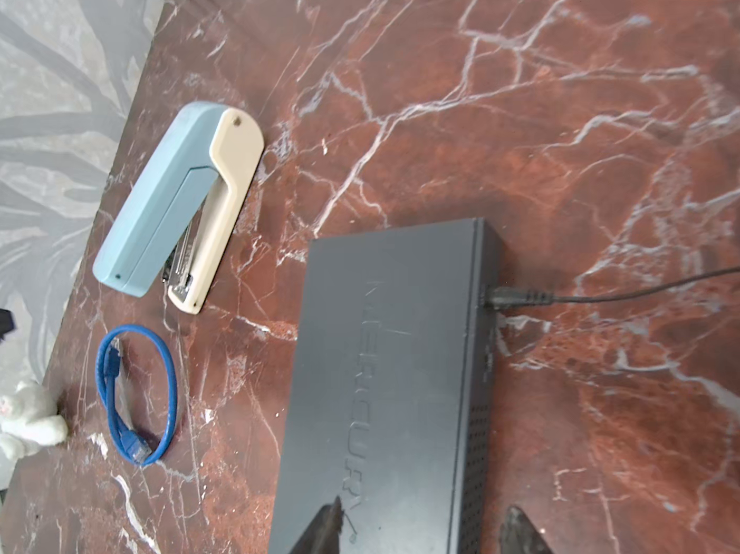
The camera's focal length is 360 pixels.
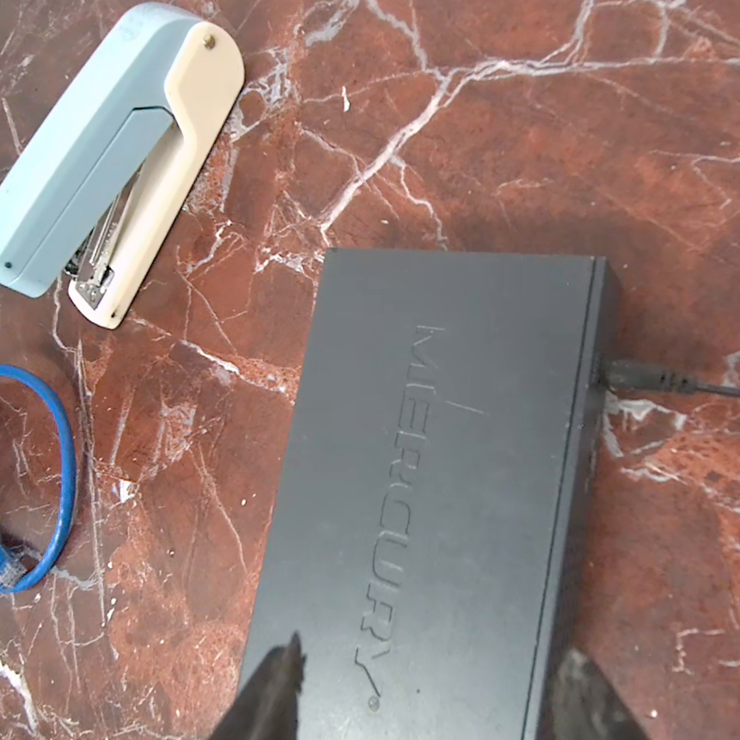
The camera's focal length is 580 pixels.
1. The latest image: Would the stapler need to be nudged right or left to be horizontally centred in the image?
right
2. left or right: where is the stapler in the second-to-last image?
left
